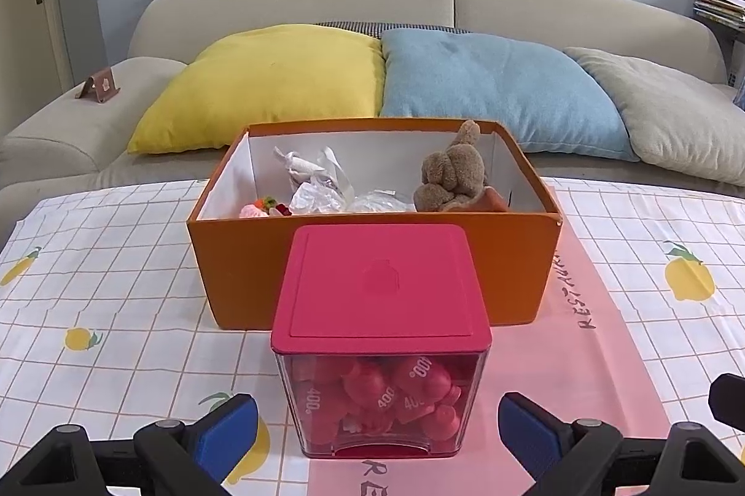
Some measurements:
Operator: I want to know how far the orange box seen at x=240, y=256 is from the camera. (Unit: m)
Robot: 0.346 m
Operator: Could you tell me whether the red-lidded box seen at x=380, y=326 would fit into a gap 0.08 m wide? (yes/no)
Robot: no
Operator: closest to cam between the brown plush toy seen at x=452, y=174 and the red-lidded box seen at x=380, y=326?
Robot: the red-lidded box
